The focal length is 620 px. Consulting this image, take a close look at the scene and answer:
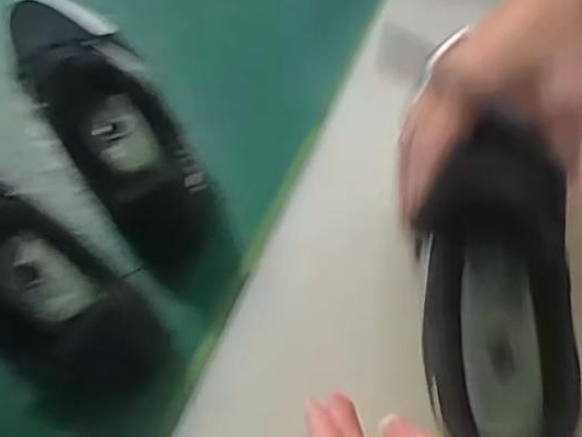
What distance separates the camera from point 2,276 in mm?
357

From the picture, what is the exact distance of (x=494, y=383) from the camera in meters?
0.252

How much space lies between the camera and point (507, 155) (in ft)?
0.902

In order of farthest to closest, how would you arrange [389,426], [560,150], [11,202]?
[11,202], [560,150], [389,426]

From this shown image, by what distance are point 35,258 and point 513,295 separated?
0.255 m

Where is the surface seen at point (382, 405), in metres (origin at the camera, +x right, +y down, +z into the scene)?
(0.064, 0.126, 0.428)

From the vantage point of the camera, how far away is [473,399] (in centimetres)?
25.4

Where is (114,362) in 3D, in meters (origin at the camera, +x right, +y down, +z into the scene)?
(-0.111, 0.092, 0.432)

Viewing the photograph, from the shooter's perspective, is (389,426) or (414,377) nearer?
(389,426)

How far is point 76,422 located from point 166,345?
67 mm

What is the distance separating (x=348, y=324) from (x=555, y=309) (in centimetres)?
19.4

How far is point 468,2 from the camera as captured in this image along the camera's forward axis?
500 mm

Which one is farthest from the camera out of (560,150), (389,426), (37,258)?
(37,258)

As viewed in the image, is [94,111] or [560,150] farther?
[94,111]

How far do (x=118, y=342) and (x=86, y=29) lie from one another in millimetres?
256

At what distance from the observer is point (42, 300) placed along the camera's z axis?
356 millimetres

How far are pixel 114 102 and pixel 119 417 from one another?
0.653ft

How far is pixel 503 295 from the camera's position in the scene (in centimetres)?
25.7

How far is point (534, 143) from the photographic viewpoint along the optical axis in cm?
27.4

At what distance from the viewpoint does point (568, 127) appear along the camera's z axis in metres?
0.275

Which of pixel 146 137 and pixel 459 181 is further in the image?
pixel 146 137

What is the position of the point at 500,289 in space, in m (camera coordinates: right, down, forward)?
(0.089, 0.030, 0.259)

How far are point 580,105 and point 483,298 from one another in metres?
0.104
